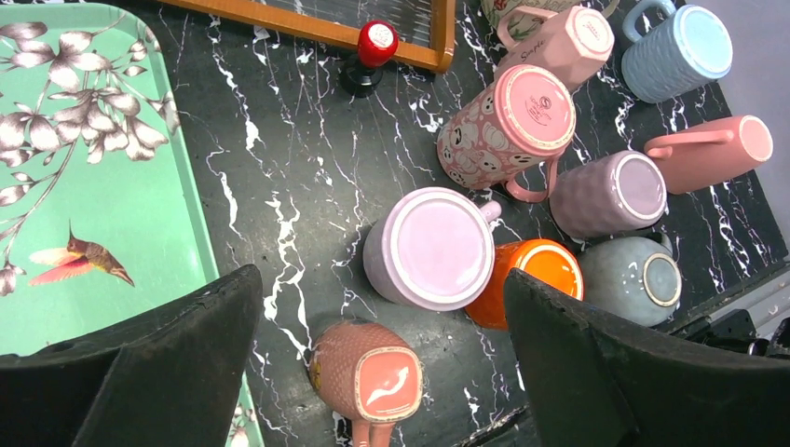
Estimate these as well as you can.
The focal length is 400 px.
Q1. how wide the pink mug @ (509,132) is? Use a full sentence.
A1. The pink mug @ (509,132) is approximately 101 mm in width.

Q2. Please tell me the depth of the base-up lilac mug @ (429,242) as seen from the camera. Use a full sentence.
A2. The camera sees the base-up lilac mug @ (429,242) at a depth of 326 mm.

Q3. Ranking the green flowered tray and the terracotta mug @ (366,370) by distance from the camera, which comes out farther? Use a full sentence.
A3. Of the green flowered tray and the terracotta mug @ (366,370), the more remote from the camera is the green flowered tray.

